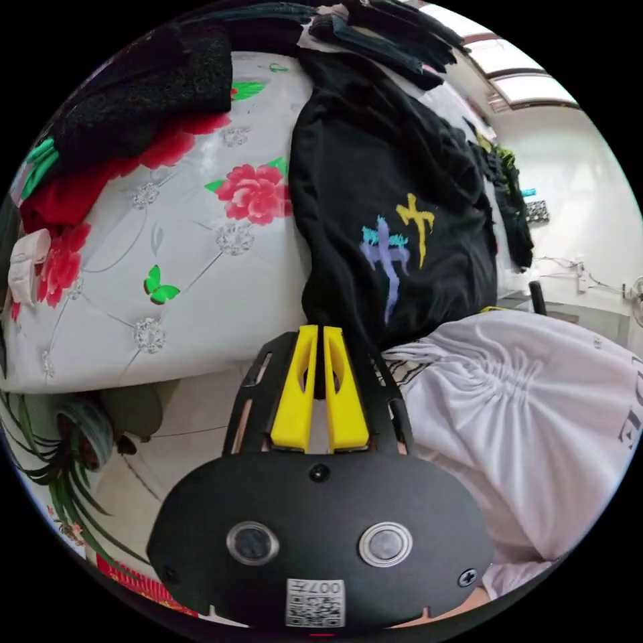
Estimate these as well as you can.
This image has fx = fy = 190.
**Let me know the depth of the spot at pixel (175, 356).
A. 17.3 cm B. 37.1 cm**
A. 17.3 cm

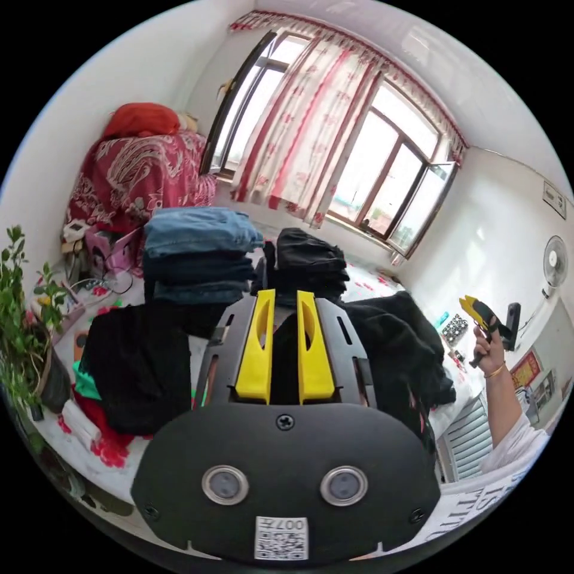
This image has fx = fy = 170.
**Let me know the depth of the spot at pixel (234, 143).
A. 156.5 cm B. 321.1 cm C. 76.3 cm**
A. 156.5 cm

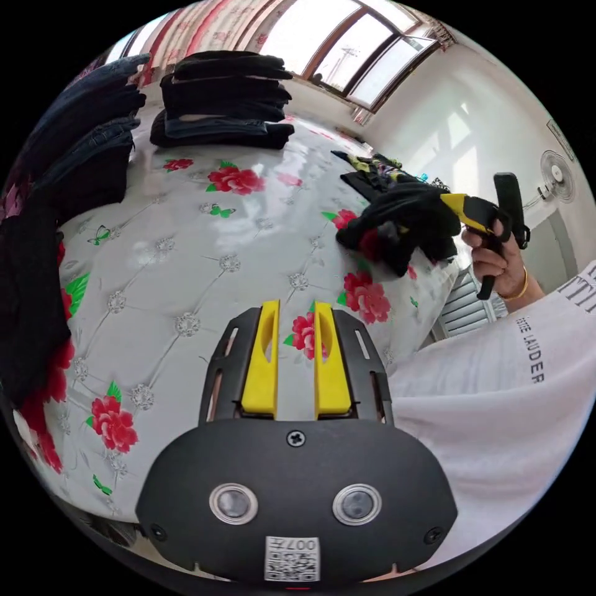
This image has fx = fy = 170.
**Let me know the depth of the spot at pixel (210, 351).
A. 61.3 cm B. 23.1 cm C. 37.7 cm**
B. 23.1 cm

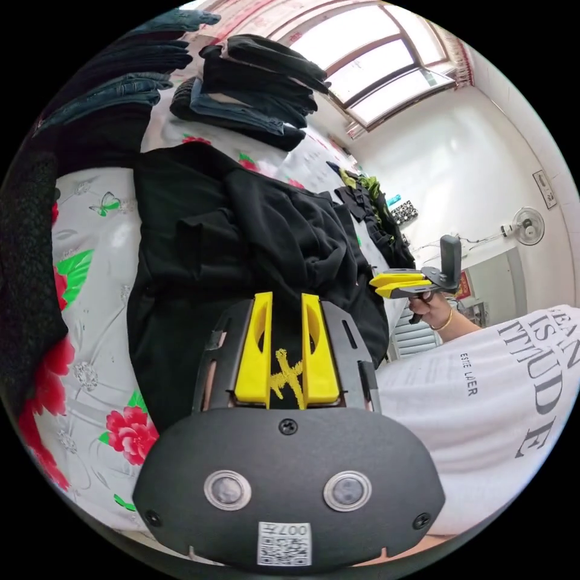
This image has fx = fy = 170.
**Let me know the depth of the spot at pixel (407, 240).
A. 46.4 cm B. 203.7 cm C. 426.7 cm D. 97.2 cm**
B. 203.7 cm

